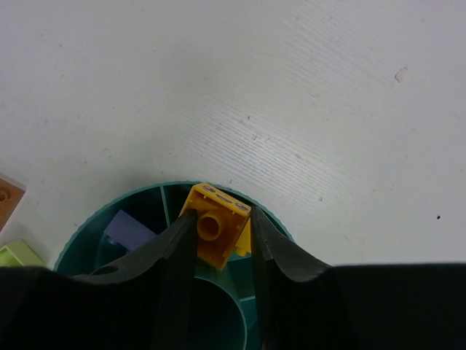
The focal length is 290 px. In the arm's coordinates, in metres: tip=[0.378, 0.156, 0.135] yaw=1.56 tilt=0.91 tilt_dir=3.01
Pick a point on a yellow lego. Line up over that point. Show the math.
Yellow lego: at (223, 216)
Spot straight below the gripper: (224, 214)
Error right in the image ≈ -0.001 m
Error up in the image ≈ -0.001 m
Image right, in the arm's axes = (cos(yaw), sin(yaw)) = (cos(1.56), sin(1.56)) = (0.011, 1.000)
Image up, in the arm's axes = (-sin(yaw), cos(yaw)) = (-1.000, 0.011)
Move = error right * image right + error up * image up = -0.001 * (0.011, 1.000) + (-0.001) * (-1.000, 0.011) = (0.001, -0.001) m
Goal = tip + move = (0.378, 0.156) + (0.001, -0.001) = (0.379, 0.155) m
Length of the move = sqrt(0.001^2 + (-0.001)^2) = 0.001 m
Lined up already (within 0.02 m)? 0.001 < 0.02, so yes
